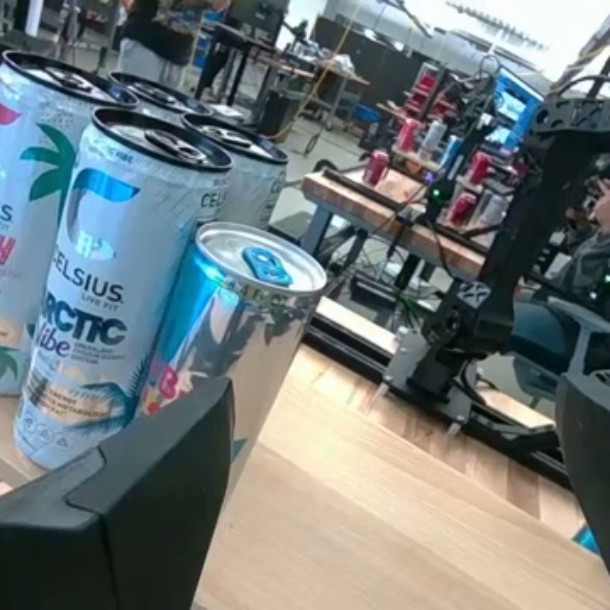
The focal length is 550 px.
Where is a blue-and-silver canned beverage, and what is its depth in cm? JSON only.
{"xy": [249, 280], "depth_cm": 18.8}
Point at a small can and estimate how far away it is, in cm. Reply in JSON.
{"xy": [378, 160], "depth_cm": 208.9}
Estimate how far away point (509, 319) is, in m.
0.693
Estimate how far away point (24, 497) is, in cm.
6.2
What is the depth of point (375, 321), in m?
2.849
